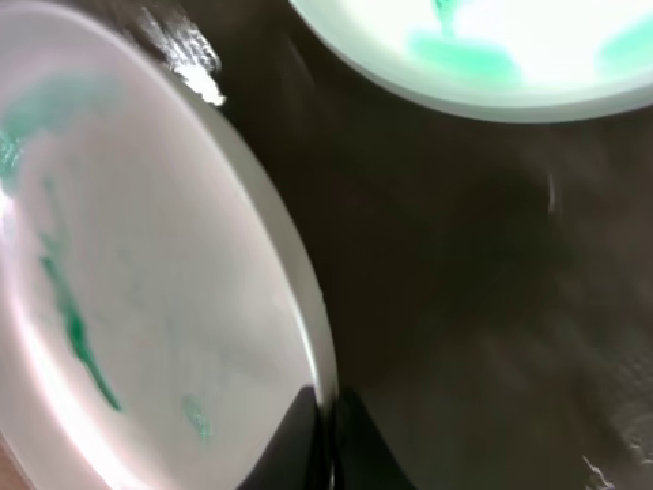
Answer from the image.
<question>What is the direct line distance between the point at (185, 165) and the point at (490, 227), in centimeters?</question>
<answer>10.3 centimeters.</answer>
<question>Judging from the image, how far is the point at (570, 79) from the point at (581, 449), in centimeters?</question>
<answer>12.5 centimeters.</answer>
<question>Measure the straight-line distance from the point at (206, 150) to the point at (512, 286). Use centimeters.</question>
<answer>11.2 centimeters.</answer>
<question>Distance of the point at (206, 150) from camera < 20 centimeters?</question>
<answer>Yes.</answer>
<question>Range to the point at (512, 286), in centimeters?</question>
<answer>15.4 centimeters.</answer>
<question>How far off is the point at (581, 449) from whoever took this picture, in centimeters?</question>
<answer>15.3 centimeters.</answer>
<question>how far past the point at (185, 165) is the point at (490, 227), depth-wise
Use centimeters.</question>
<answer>4.4 centimeters.</answer>
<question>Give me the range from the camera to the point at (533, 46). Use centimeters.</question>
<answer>13.8 centimeters.</answer>
